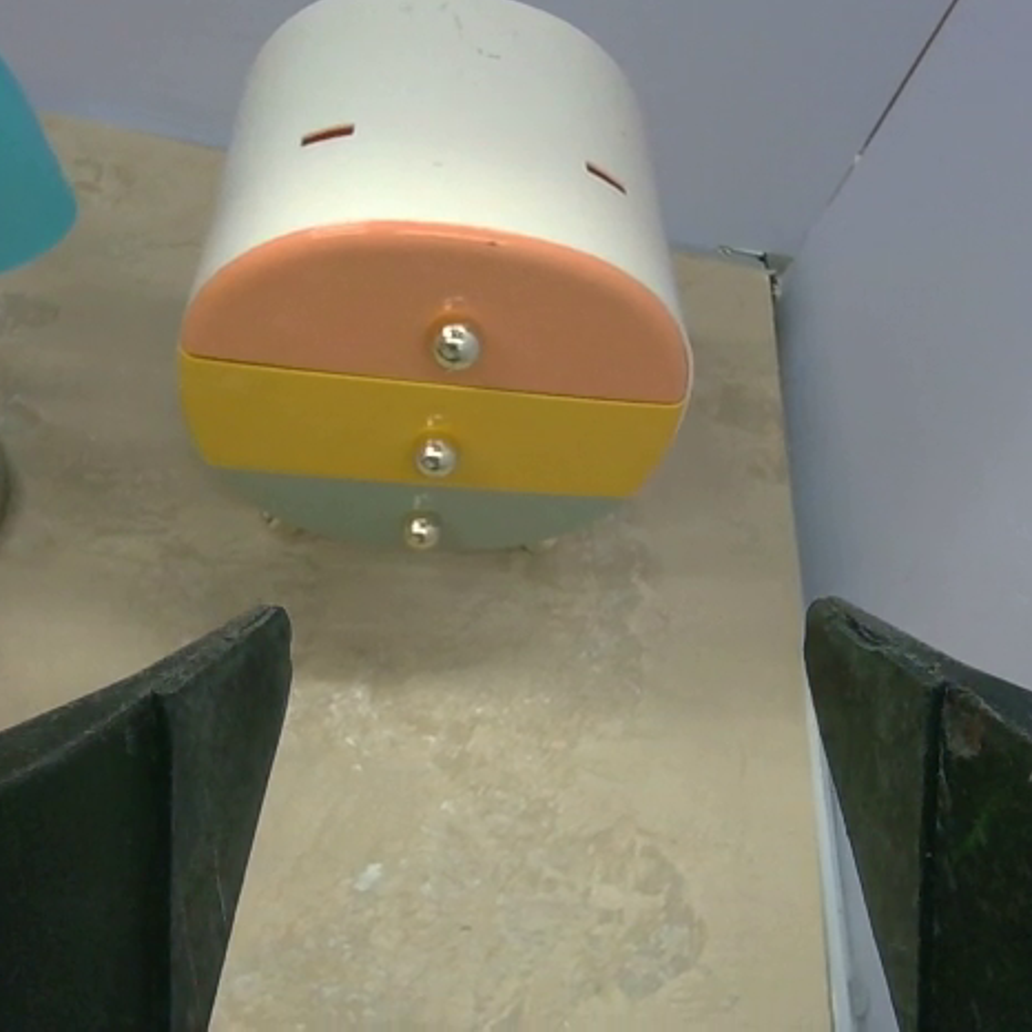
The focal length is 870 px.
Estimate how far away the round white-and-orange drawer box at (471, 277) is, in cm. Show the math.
Physical span: about 19.1 cm
Edge pixels: (214, 226), (681, 319)
Span in pixels = sqrt((681 - 214)^2 + (319 - 226)^2) = 476 px
Distance = focal length * physical span / span in pixels = 870 * 19.1 / 476 = 34.9 cm
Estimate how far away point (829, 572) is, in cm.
61.2
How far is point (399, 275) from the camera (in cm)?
32.3
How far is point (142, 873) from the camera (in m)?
0.09
